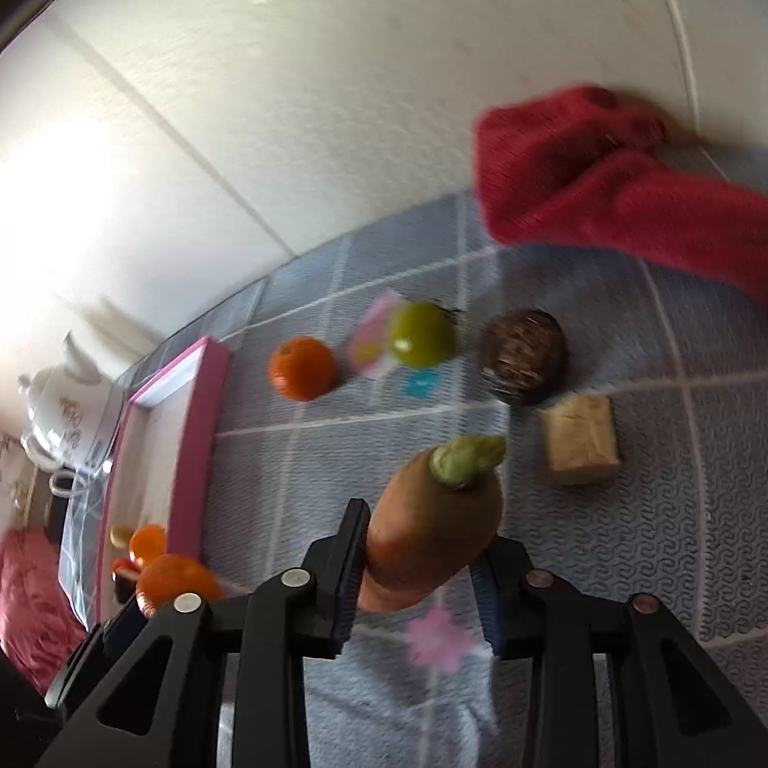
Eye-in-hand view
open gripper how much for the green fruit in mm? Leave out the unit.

32

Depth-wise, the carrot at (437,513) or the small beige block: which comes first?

carrot

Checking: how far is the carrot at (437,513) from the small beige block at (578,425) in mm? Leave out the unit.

62

